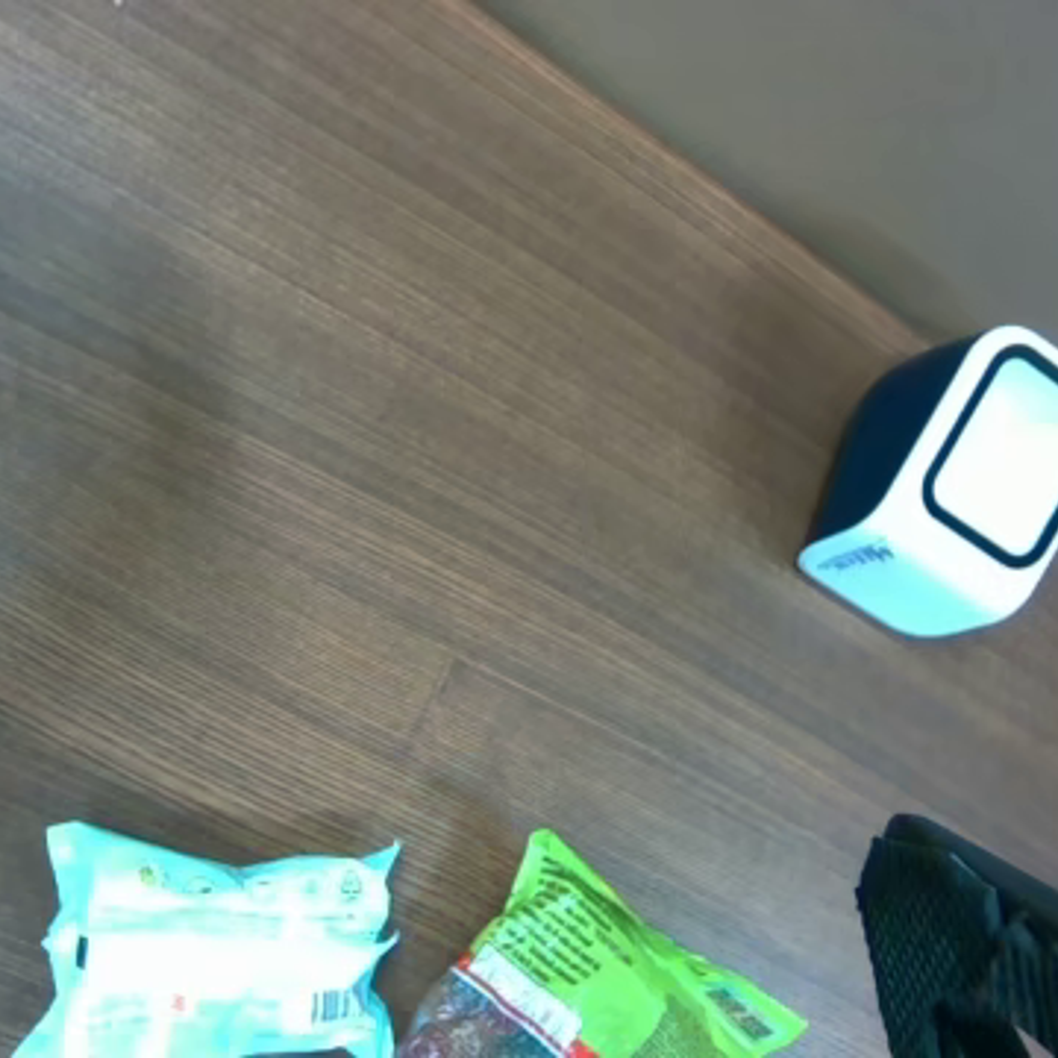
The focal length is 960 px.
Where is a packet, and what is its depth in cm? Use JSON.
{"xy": [213, 956], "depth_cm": 31.2}
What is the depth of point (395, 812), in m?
0.374
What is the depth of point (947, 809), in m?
0.460
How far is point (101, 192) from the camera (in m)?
0.379
